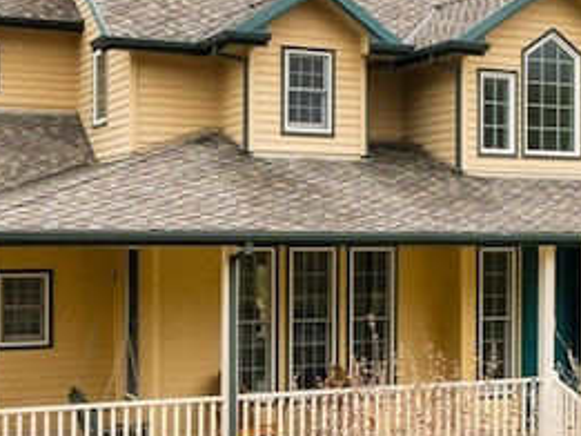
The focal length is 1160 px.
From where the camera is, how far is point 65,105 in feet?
59.3

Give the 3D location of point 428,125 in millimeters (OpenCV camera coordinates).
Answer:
(2049, -1371, 17125)

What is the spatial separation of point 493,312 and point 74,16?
24.9 feet

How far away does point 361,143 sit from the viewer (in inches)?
634

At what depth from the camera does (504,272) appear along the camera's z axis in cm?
1629

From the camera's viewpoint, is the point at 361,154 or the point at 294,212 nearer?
the point at 294,212

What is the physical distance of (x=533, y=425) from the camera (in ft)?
47.3

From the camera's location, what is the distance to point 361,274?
15768 millimetres

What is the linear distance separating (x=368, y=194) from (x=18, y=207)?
173 inches

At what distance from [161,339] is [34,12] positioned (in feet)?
19.0

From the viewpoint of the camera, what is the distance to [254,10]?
15.9 m

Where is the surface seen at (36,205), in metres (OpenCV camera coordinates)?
(-2.66, -0.13, 12.54)

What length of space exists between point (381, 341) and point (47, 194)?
17.1ft

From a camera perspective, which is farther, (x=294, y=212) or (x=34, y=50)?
(x=34, y=50)

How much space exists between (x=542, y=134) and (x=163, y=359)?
646 centimetres

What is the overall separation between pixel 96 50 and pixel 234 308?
16.0 feet

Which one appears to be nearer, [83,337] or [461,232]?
[461,232]

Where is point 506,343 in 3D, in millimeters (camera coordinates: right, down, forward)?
(3060, 1784, 16219)

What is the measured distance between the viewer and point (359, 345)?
15.8m

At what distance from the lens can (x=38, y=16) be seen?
17.5 metres

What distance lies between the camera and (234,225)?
12805 millimetres
